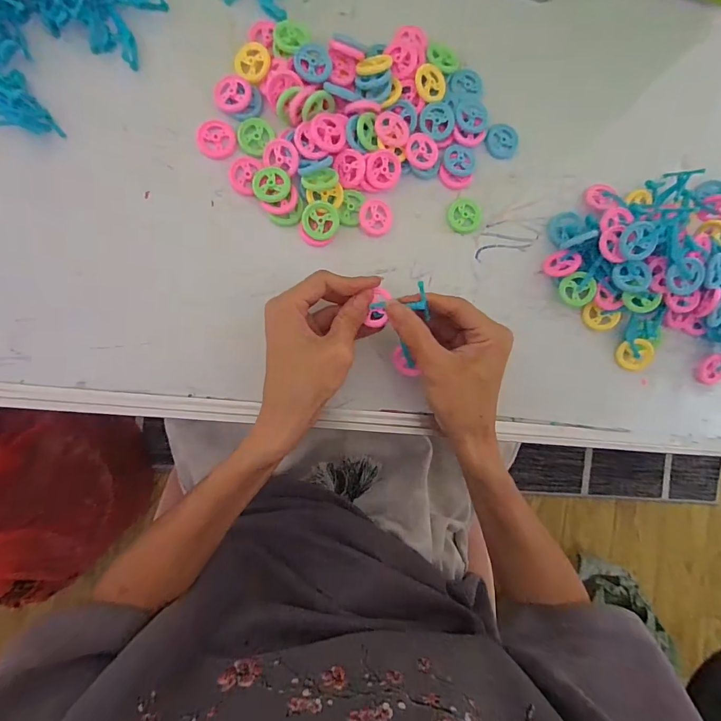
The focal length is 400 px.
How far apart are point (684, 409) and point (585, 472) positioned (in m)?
0.621

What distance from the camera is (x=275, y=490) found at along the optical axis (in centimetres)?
44.0

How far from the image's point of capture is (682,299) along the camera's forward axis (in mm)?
348

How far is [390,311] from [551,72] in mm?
309

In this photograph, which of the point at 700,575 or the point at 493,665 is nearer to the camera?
the point at 493,665

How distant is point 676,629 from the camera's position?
0.931 m

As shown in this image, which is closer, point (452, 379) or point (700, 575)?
point (452, 379)

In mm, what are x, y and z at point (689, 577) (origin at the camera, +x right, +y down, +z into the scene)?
(779, 515, 943)

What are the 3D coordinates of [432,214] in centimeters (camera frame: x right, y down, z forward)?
(6.3, -12.8, 34.9)

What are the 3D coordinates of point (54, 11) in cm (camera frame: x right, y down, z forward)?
(-22.3, -25.4, 28.9)

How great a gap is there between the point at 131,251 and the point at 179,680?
31.5 centimetres

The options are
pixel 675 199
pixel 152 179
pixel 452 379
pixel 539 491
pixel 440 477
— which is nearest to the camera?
pixel 452 379

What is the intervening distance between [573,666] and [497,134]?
1.419 ft

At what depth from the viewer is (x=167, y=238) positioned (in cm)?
31.7

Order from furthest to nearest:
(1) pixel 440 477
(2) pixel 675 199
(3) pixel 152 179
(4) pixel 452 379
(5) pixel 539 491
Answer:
1. (5) pixel 539 491
2. (1) pixel 440 477
3. (2) pixel 675 199
4. (3) pixel 152 179
5. (4) pixel 452 379

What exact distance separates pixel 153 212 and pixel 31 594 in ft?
2.296

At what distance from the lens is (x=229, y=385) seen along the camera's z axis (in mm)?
323

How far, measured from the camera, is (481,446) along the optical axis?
0.976ft

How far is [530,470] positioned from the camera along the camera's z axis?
95.2 cm

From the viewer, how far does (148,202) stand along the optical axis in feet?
1.032

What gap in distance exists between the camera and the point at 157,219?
1.038 feet

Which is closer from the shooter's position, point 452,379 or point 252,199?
point 452,379

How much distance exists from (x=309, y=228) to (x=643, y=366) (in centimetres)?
32.6
